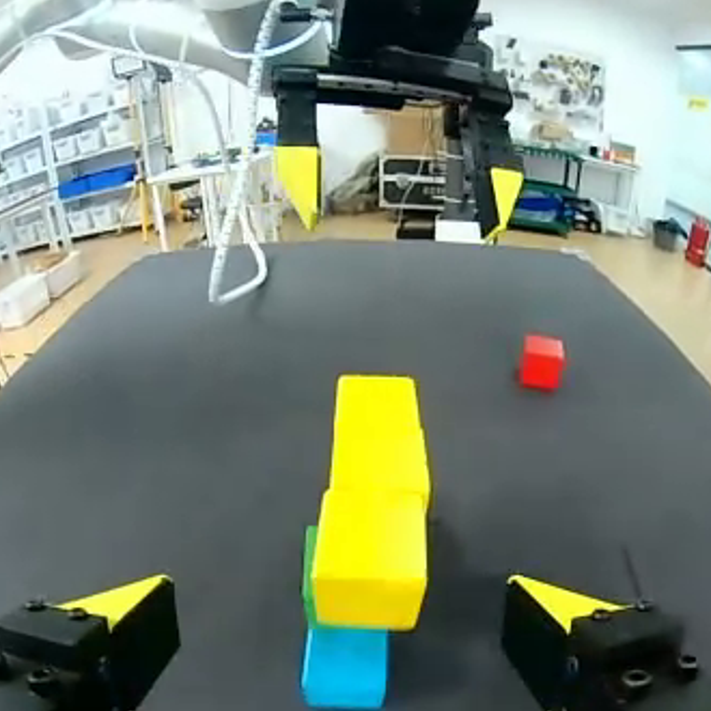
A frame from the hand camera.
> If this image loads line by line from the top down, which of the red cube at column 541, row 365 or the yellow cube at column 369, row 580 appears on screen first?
the red cube
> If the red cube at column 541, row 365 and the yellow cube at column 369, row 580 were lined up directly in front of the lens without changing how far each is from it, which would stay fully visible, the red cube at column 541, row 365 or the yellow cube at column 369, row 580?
the yellow cube
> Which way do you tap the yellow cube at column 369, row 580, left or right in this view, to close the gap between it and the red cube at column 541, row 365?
right
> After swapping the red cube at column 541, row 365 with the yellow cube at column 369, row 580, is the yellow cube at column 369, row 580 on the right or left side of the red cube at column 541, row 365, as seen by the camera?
right
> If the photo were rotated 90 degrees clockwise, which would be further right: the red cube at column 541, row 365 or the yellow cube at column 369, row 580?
the red cube
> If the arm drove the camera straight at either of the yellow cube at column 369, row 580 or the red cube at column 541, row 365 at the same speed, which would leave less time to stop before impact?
the yellow cube
